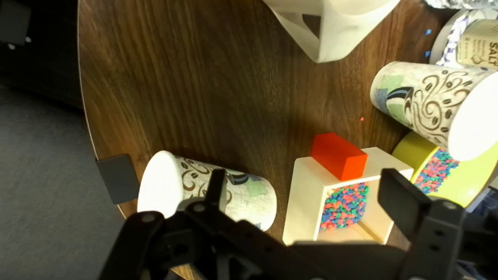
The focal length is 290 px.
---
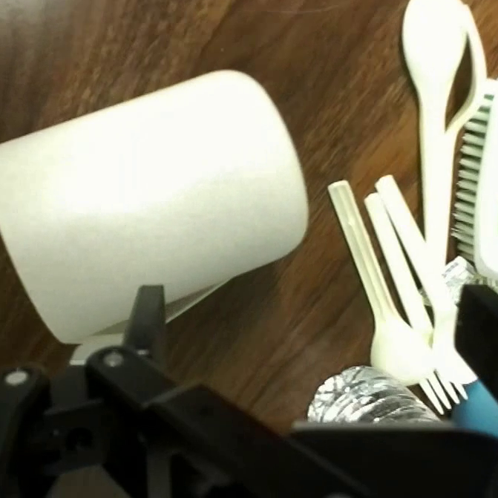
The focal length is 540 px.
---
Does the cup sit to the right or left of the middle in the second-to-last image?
Right.
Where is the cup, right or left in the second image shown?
Left.
